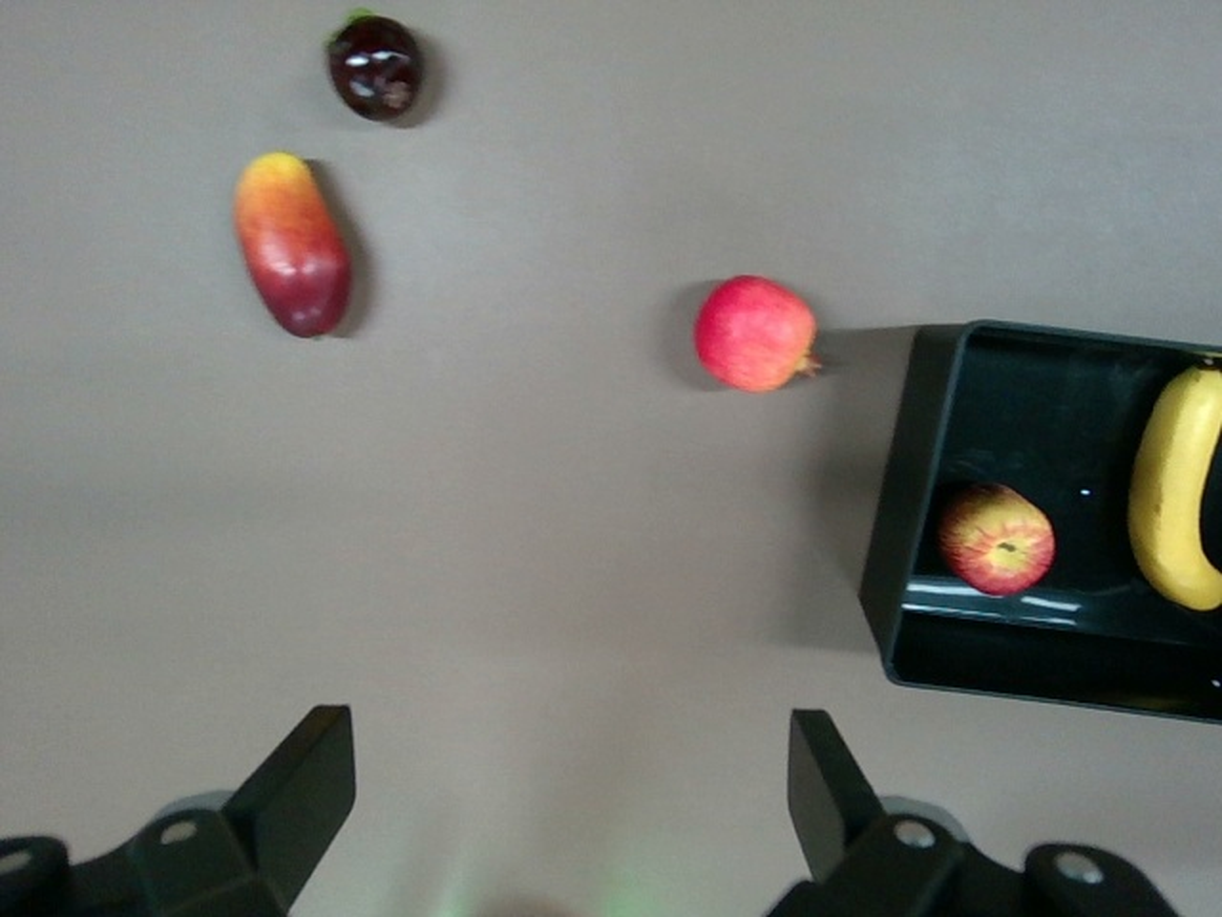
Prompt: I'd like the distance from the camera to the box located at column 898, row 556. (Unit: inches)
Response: 19 inches

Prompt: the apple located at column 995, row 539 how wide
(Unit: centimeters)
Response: 8 centimeters

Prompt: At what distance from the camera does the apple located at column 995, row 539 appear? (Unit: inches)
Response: 20 inches

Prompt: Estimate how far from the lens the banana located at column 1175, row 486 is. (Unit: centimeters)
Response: 51 centimeters

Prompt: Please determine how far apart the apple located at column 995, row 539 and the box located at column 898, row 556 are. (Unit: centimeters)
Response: 7 centimeters

